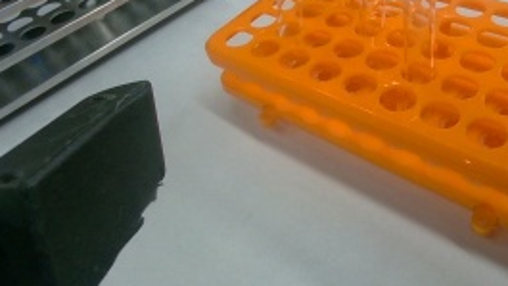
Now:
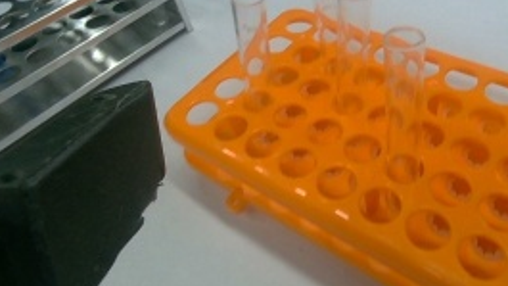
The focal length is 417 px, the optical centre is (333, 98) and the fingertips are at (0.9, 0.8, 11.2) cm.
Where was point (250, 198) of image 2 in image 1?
[280, 113]
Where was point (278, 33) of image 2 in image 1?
out of view
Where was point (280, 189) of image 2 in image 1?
[309, 90]
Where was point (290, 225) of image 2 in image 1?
[318, 134]
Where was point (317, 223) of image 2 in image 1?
[343, 120]
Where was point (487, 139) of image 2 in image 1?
[493, 51]
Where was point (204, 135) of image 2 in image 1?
[241, 54]
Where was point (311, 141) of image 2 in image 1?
[336, 56]
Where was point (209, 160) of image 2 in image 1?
[245, 77]
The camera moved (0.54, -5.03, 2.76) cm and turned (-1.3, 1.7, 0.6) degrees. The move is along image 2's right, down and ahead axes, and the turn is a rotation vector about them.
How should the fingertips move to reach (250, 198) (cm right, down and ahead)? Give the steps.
Same point in image 1: (280, 113)
Lens distortion: small
Corrected for the turn = (280, 113) rotated by (1.3, -1.7, -0.6) degrees = (268, 104)
Disparity in y = 104 - 198 = -94 px
Pixels from centre = 104 - 98 = 6 px
Depth = (focal length * move down - pixels from centre * move ahead) / disparity = (417 * (-5.03) - 6 * 2.76) / (-94) = (-2097.51 - 16.56) / (-94) = -2114.07 / (-94) = 22.5 cm
Right of the camera = (x - centre x) * depth / focal length = (250 - 333) * 22.5 / 417 = -4.5 cm
Down from the camera = (y - centre y) * depth / focal length = (198 - 98) * 22.5 / 417 = 5.4 cm
From the fingertips = (right, down, depth) - fingertips = (-4.5, 5.4, 22.5) - (0.9, 0.8, 11.2) = (-5.4, 4.6, 11.3) cm
Between the fingers? no
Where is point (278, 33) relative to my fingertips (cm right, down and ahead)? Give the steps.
Same point in image 1: out of view, so can't triangulate
Depth: about 27.1 cm
Right of the camera = (x - centre x) * depth / focal length = (278 - 333) * 27.1 / 417 = -3.6 cm
Down from the camera = (y - centre y) * depth / focal length = (33 - 98) * 27.1 / 417 = -4.2 cm
From the fingertips = (right, down, depth) - fingertips = (-3.6, -4.2, 27.1) - (0.9, 0.8, 11.2) = (-4.5, -5.0, 15.9) cm
Between the fingers? no
